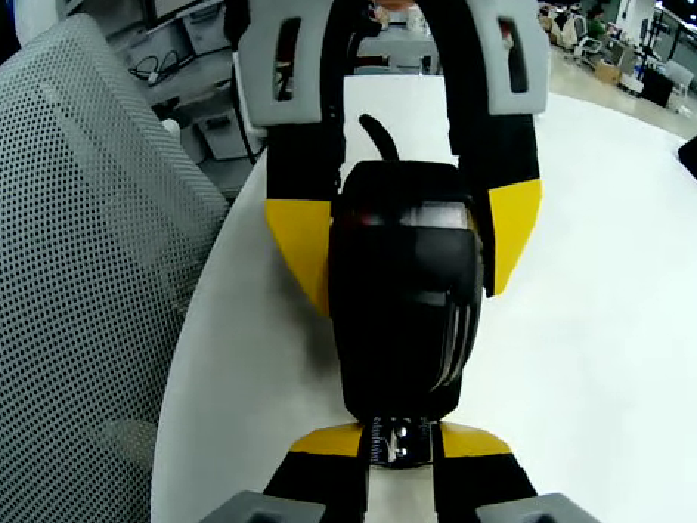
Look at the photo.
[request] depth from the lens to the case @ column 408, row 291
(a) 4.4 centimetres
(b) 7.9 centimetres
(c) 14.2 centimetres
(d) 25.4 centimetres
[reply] b
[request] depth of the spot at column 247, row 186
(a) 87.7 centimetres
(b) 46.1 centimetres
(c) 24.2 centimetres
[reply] c
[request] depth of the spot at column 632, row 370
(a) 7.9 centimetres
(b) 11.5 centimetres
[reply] b
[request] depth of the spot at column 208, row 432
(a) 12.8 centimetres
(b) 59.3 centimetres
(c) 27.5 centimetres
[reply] a
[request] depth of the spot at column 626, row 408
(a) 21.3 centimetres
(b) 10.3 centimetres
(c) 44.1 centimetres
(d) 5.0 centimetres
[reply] b
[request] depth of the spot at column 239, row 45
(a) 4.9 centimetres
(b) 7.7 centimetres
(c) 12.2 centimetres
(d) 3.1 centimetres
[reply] b
